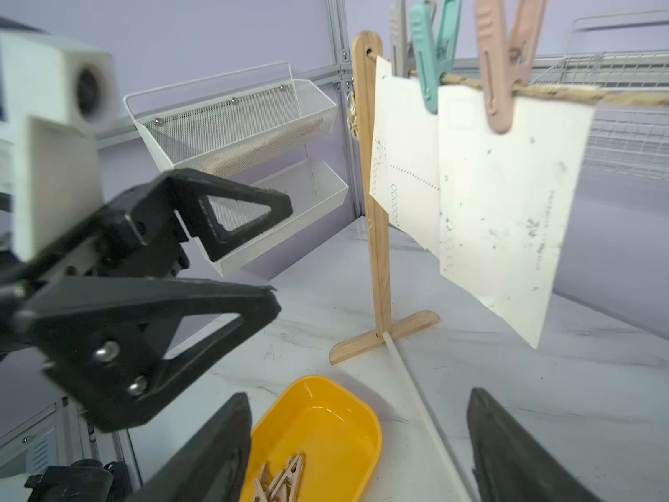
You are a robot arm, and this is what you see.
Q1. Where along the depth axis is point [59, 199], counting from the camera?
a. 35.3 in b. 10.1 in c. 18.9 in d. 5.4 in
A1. d.

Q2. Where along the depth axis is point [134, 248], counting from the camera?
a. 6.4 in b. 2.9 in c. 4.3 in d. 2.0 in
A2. a.

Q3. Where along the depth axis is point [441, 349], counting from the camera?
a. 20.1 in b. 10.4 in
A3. a.

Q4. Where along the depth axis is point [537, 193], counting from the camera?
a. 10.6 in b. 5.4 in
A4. b.

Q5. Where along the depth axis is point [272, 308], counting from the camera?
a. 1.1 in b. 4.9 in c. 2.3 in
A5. b.

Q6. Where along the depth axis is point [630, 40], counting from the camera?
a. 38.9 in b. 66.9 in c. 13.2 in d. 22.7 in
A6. c.

